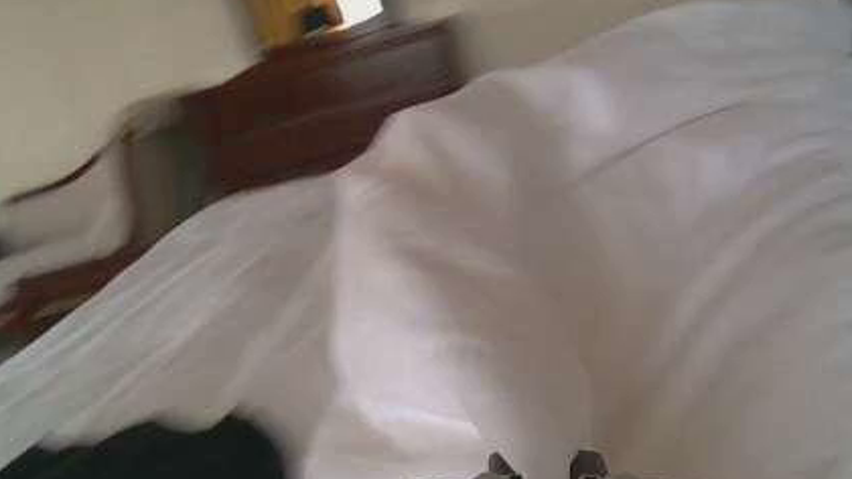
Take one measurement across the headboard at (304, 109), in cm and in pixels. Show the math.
Real size: about 108.4 cm
Edge pixels: (203, 138), (457, 66)
Size in the image = sqrt((457 - 203)^2 + (138 - 66)^2) = 264 px
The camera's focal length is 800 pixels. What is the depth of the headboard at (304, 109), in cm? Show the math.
Depth = focal length * real size / size in the image = 800 * 108.4 / 264 = 328.5 cm
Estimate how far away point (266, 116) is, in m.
3.216
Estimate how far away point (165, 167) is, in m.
3.256
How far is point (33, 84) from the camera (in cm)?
361.6
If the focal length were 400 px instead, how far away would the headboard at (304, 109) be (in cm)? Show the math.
Depth = focal length * real size / size in the image = 400 * 108.4 / 264 = 164.2 cm
